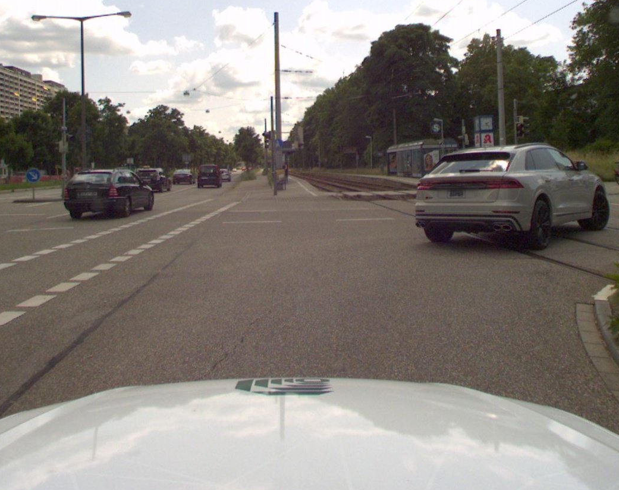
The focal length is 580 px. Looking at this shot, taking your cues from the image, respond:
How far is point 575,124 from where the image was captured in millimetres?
69936

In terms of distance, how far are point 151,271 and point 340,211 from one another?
10.1 meters

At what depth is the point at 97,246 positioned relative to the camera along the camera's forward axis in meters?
10.6

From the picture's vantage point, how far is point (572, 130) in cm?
6084

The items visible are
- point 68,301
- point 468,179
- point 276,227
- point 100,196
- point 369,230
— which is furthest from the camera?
point 100,196

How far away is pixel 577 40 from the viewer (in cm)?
7150

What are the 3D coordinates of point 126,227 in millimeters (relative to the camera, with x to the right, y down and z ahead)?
(-4468, -414, 13891)

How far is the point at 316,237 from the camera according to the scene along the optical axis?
11.4m

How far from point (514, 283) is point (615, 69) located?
51682 mm

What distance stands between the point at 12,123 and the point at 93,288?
79.4m

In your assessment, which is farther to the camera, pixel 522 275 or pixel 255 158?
pixel 255 158

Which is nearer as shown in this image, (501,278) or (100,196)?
(501,278)

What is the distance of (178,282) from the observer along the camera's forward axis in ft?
24.1

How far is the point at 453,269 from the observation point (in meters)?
7.86

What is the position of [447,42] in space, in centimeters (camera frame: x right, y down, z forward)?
(1839, -2664, 7531)

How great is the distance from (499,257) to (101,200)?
35.4ft

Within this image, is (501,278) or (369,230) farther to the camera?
(369,230)

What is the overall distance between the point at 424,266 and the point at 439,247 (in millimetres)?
1782

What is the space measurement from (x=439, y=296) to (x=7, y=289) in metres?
5.10

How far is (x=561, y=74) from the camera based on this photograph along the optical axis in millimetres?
70773

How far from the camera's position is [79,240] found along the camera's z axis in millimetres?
11425

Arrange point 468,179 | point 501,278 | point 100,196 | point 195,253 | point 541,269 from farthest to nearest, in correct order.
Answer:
point 100,196 > point 195,253 > point 468,179 > point 541,269 > point 501,278

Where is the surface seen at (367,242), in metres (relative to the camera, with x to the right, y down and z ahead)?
(1.04, -0.08, 10.76)
